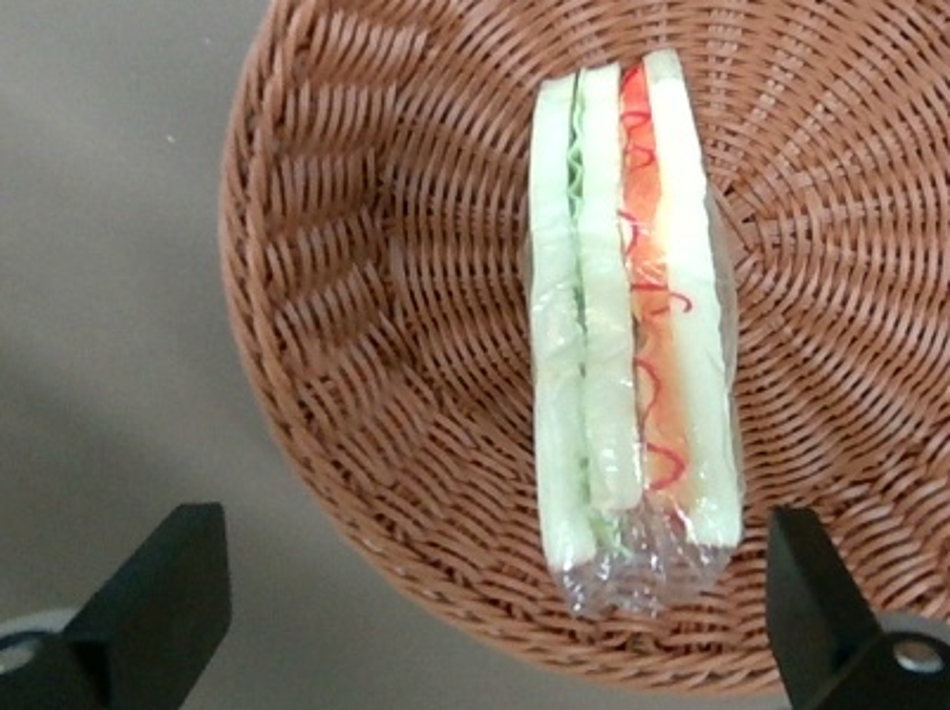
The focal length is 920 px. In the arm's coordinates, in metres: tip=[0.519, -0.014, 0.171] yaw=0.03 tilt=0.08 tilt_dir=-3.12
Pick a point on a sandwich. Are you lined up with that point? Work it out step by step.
Sandwich: pixel (626, 334)
Where the gripper would land: (544, 391)
Offset right in the image ≈ 0.020 m
Offset up in the image ≈ 0.012 m
Image right, in the arm's axes = (cos(yaw), sin(yaw)) = (cos(0.03), sin(0.03)) = (1.000, 0.030)
Image up, in the arm's axes = (-sin(yaw), cos(yaw)) = (-0.030, 1.000)
Move = offset right · image right + offset up · image up = 0.020 · (1.000, 0.030) + 0.012 · (-0.030, 1.000) = (0.020, 0.013) m
Target = tip + move = (0.519, -0.014) + (0.020, 0.013) = (0.539, -0.001) m
Length of the move = √(0.020² + 0.013²) = 0.024 m
Lined up (within 0.02 m)? 0.024 ≥ 0.02, so no
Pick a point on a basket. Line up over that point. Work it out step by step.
Basket: pixel (946, 76)
Where the gripper would land: (544, 391)
Offset right in the image ≈ 0.123 m
Offset up in the image ≈ 0.076 m
Image right, in the arm's axes = (cos(yaw), sin(yaw)) = (cos(0.03), sin(0.03)) = (1.000, 0.030)
Image up, in the arm's axes = (-sin(yaw), cos(yaw)) = (-0.030, 1.000)
Move = offset right · image right + offset up · image up = 0.123 · (1.000, 0.030) + 0.076 · (-0.030, 1.000) = (0.121, 0.080) m
Target = tip + move = (0.519, -0.014) + (0.121, 0.080) = (0.640, 0.066) m
Length of the move = √(0.121² + 0.080²) = 0.145 m
Lined up already (within 0.02 m)? 0.145 ≥ 0.02, so no
